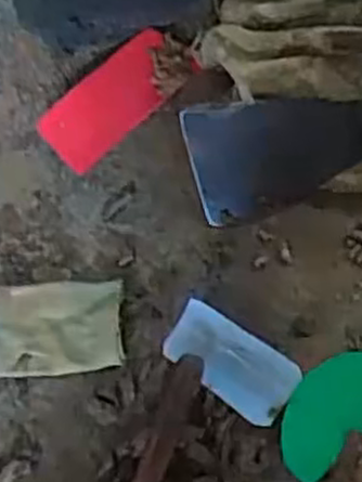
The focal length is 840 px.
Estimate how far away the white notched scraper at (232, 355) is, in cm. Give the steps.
Edge pixels: (172, 328), (286, 404)
Real size ≈ 7.7 cm
Size in pixels = √((286 − 172)² + (404 − 328)²) = 137 px
Distance = focal length × real size / size in pixels = 840 × 7.7 / 137 = 47.2 cm
